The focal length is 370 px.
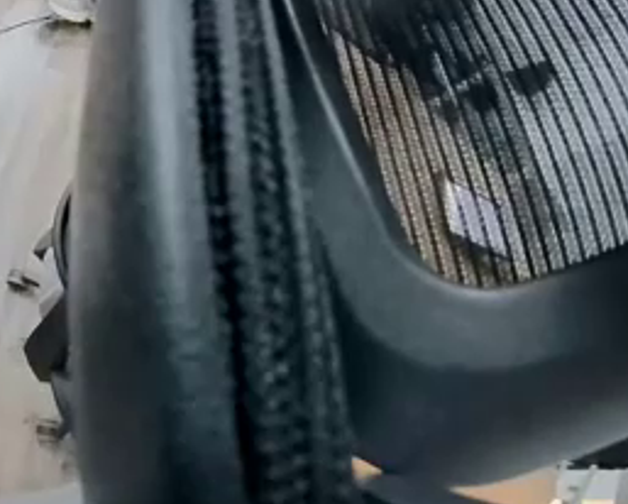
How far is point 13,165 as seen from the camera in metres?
0.834

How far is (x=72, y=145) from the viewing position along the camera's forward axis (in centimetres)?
98.2

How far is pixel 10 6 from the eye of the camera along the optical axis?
92.3 centimetres

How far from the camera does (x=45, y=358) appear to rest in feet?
1.398

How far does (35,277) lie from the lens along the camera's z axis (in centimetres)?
80.6

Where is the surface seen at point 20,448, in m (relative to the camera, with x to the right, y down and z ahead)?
(-0.697, 0.473, 0.644)

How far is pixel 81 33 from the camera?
110.9 cm

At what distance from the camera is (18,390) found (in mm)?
689

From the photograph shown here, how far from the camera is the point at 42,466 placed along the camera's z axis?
666mm

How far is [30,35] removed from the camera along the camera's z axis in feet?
3.148
